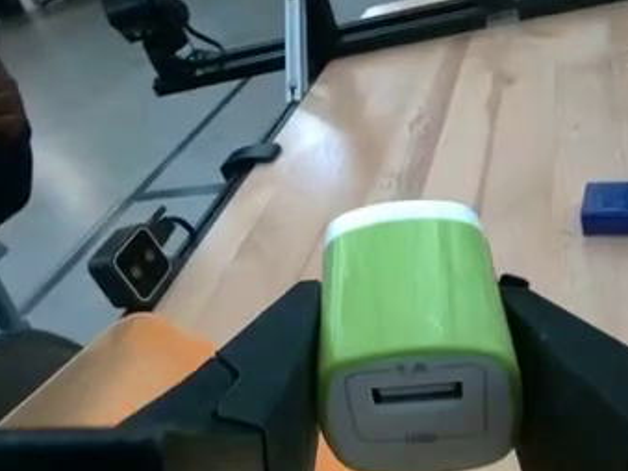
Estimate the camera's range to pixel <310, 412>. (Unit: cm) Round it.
It's 8 cm away.
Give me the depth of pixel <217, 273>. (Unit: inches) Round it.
Around 18 in.
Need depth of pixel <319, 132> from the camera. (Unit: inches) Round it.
That's 23 in.
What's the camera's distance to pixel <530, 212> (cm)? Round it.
Pixel <530, 212> sits about 38 cm away.
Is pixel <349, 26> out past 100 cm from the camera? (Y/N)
N.
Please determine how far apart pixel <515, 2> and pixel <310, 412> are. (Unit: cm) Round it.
66 cm or so.
